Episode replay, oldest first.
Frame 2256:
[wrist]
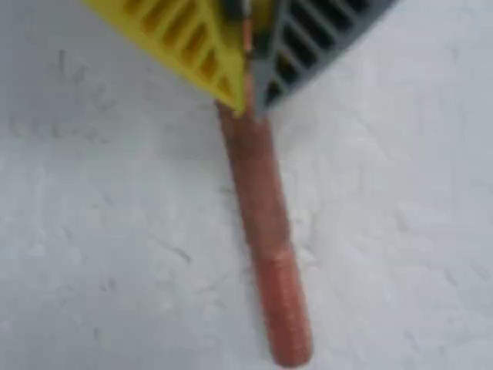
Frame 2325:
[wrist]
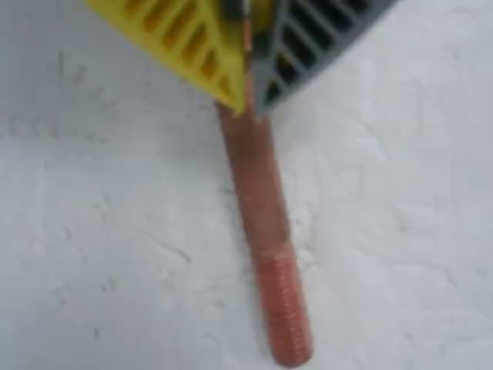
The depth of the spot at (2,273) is 146 millimetres.
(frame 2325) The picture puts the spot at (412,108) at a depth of 136 millimetres.
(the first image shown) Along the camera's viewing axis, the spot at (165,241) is 145 millimetres out.
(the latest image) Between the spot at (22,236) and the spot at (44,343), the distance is 47 millimetres.
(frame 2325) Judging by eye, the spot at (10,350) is 149 millimetres from the camera.
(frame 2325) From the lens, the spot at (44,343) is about 149 millimetres away.
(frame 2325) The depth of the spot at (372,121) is 136 millimetres.
